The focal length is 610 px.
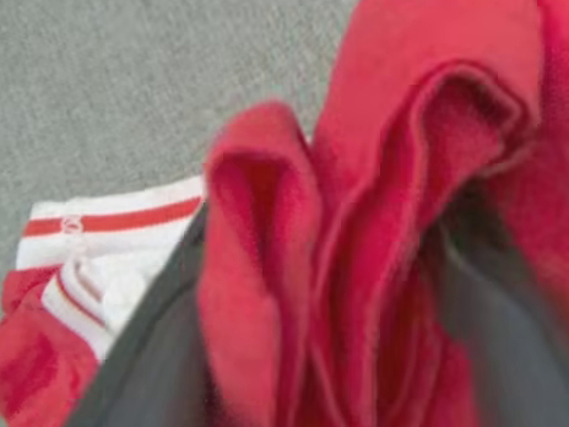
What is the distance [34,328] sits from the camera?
13.8 cm

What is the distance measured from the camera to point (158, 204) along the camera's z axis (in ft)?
0.445

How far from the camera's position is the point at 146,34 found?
141 mm

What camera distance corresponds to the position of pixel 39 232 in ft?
0.454

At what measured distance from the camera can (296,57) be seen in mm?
128

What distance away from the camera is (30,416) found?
0.469 ft

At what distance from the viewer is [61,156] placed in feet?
0.486

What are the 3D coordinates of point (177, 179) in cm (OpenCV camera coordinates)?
(-2.4, -0.8, 13.7)

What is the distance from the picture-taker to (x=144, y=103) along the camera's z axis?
14.0 centimetres

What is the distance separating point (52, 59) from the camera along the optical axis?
150mm

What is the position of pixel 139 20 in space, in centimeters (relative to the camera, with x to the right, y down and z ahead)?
(-3.5, -4.6, 14.1)

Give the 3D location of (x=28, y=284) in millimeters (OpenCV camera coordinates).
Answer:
(-55, 15, 138)
